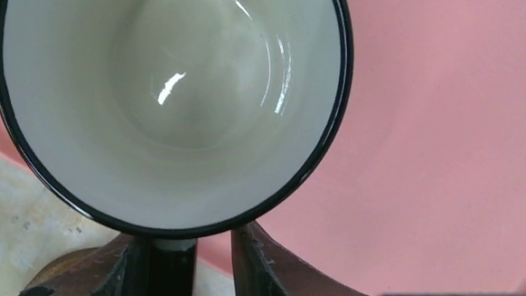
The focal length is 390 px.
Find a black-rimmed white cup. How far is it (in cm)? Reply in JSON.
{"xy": [172, 46], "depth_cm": 12.2}
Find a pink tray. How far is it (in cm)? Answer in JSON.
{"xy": [437, 206], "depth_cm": 20.0}
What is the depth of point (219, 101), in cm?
12.4
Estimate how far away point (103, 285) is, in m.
0.077
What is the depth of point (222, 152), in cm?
12.0
